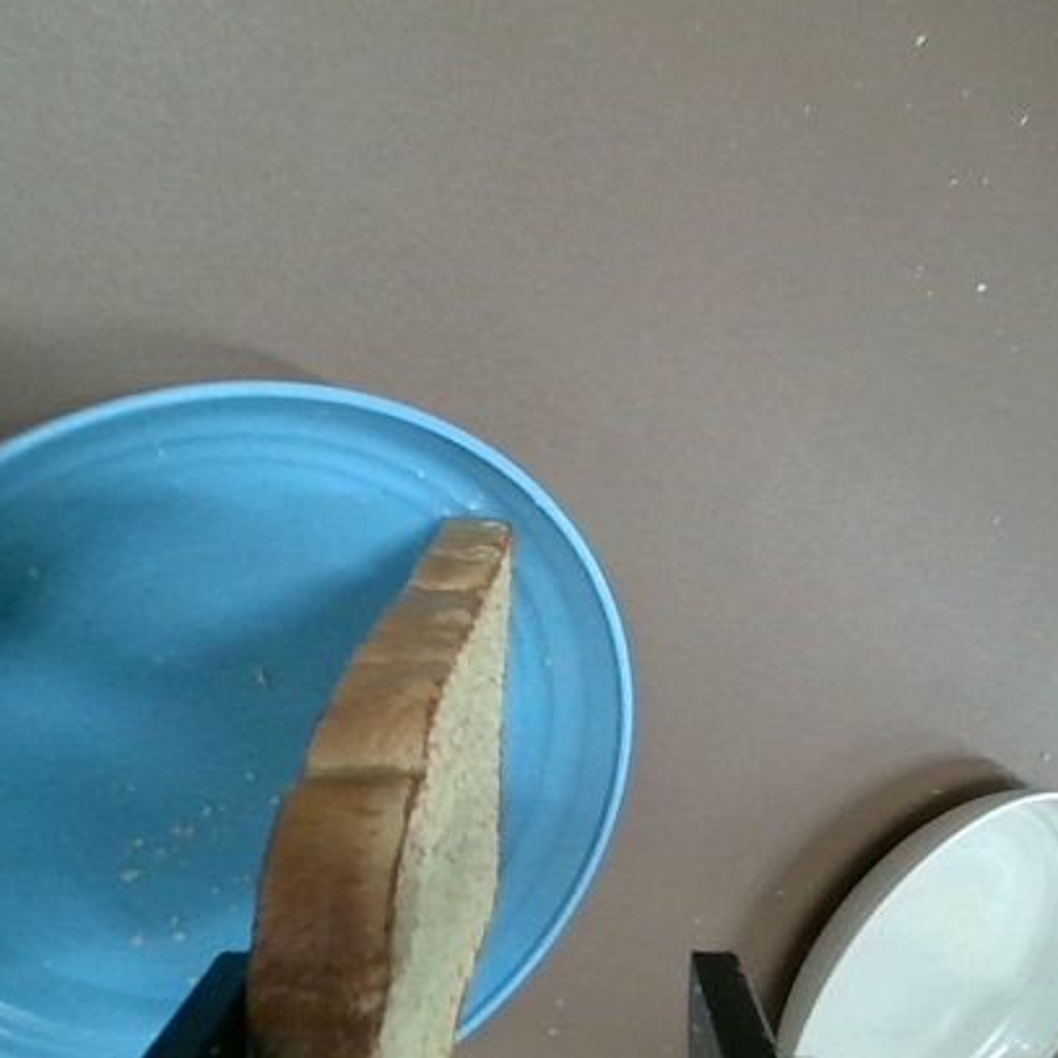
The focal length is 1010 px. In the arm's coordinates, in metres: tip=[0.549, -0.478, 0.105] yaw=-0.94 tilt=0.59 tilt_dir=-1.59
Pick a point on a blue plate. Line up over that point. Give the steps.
Blue plate: pixel (16, 757)
Spot straight below the gripper: (439, 934)
Gap right in the picture ≈ -0.062 m
Gap up in the picture ≈ 0.007 m
Picture right, in the arm's axes = (cos(yaw), sin(yaw)) = (cos(-0.94), sin(-0.94)) = (0.590, -0.808)
Picture up, in the arm's axes = (-sin(yaw), cos(yaw)) = (0.808, 0.590)
Move = gap right * picture right + gap up * picture up = -0.062 * (0.590, -0.808) + 0.007 * (0.808, 0.590) = (-0.031, 0.054) m
Goal = tip + move = (0.549, -0.478) + (-0.031, 0.054) = (0.518, -0.424) m
Length of the move = sqrt((-0.031)^2 + 0.054^2) = 0.062 m
Lined up before the move (within 0.02 m)? 0.062 >= 0.02, so no
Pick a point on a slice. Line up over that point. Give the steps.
Slice: pixel (380, 874)
Spot straight below the gripper: (439, 934)
Gap right in the picture ≈ -0.018 m
Gap up in the picture ≈ 0.042 m
Picture right, in the arm's axes = (cos(yaw), sin(yaw)) = (cos(-0.94), sin(-0.94)) = (0.590, -0.808)
Picture up, in the arm's axes = (-sin(yaw), cos(yaw)) = (0.808, 0.590)
Move = gap right * picture right + gap up * picture up = -0.018 * (0.590, -0.808) + 0.042 * (0.808, 0.590) = (0.023, 0.039) m
Goal = tip + move = (0.549, -0.478) + (0.023, 0.039) = (0.572, -0.439) m
Length of the move = sqrt(0.023^2 + 0.039^2) = 0.045 m
Lined up before the move (within 0.02 m)? 0.045 >= 0.02, so no
